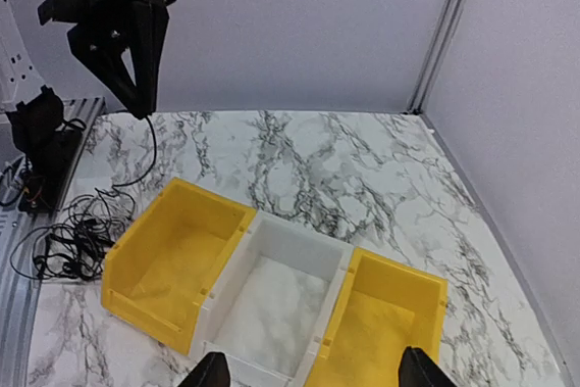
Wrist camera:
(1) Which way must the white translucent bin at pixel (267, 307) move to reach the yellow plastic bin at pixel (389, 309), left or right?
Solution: right
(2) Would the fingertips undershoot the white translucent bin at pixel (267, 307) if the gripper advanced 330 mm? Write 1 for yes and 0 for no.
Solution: 0
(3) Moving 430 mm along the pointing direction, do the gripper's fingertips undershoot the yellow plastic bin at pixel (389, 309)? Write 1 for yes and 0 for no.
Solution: 0
